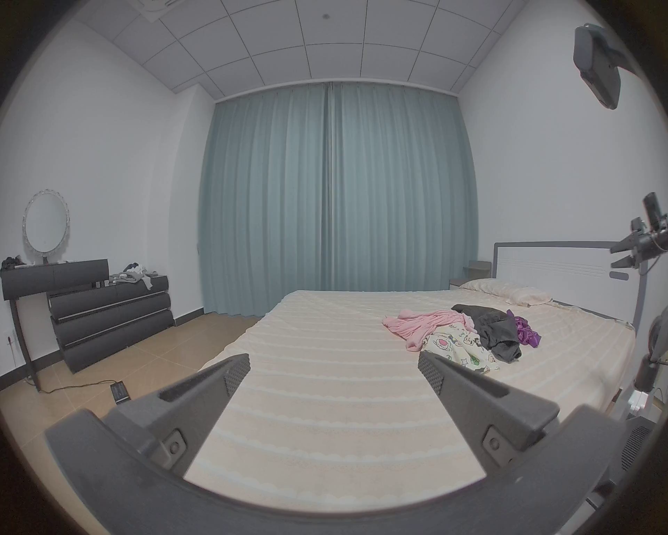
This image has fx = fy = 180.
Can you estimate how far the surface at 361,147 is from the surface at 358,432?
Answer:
About 2.137 m
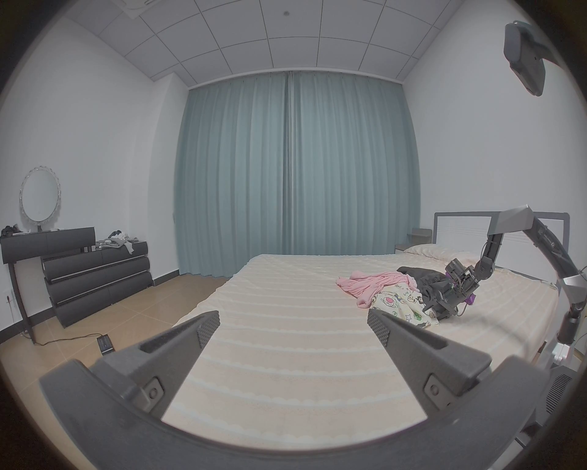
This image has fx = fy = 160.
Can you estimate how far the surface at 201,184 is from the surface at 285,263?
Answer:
About 1.522 m
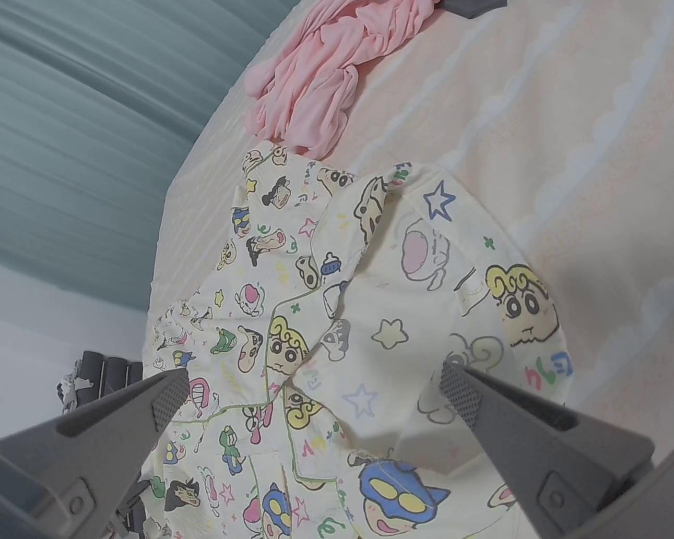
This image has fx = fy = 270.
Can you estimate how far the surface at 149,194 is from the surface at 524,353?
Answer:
About 1.800 m
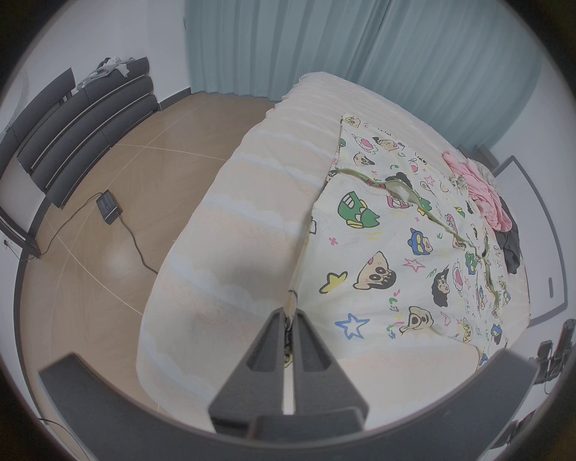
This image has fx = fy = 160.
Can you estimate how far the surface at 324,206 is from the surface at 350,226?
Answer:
About 0.030 m
